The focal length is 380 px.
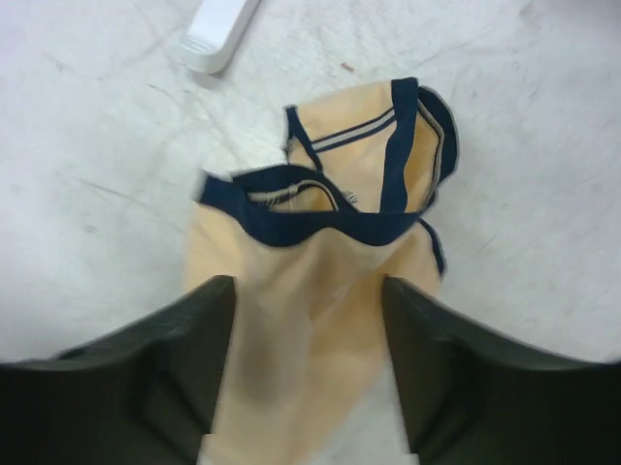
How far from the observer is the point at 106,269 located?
292mm

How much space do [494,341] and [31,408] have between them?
8.3cm

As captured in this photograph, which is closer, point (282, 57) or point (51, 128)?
point (282, 57)

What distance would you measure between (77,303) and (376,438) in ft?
0.801

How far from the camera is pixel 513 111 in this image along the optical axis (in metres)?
0.259

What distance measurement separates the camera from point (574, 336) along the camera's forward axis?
9.68 inches

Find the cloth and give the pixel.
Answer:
[306,378]

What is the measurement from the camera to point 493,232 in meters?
0.256

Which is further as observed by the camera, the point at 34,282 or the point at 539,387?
the point at 34,282

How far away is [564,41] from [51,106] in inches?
15.25

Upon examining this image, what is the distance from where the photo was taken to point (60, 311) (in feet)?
0.969

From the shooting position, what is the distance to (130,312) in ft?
0.942

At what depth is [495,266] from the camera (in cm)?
25.5

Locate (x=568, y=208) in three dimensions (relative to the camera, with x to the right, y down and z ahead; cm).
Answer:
(17.2, -1.5, 25.1)

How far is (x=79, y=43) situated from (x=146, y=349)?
33.0cm

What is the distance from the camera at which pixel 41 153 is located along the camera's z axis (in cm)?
30.6

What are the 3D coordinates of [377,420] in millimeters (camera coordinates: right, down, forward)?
(47, 129, 259)

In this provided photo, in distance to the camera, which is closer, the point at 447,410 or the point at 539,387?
the point at 539,387
